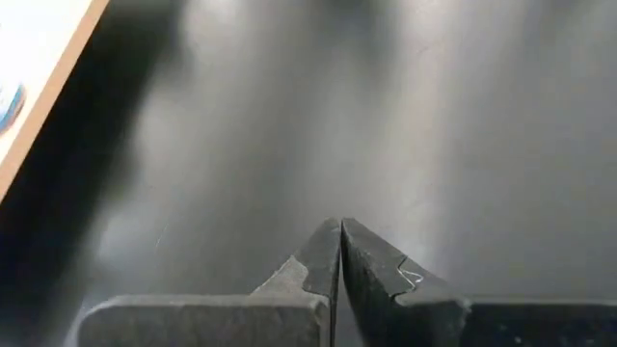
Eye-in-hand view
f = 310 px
<question>Estimate how far from the lens the spot at (x=46, y=311) is. Give it in centimetres. Digits only.</question>
<answer>21.4</answer>
<question>What's farther from the viewpoint: the spot at (x=584, y=206) or the spot at (x=80, y=247)?</question>
<answer>spot at (x=80, y=247)</answer>
<question>I need to know: is the spot at (x=244, y=108) over 40 centimetres from the camera? Yes or no?</question>
<answer>no</answer>
<question>what depth is the spot at (x=295, y=269) at
Give it in centimetres. Digits only.</question>
<answer>6.8</answer>
<question>The spot at (x=166, y=224) to the spot at (x=80, y=247), how far in centimetres? Digits only.</question>
<answer>6.8</answer>
<question>What's the distance to the spot at (x=166, y=224) from the camera position in centimetres? Digits only.</question>
<answer>22.4</answer>
<question>How far does the spot at (x=66, y=44) lie from the point of view of this shot in centimetres? Digits only.</question>
<answer>23.9</answer>
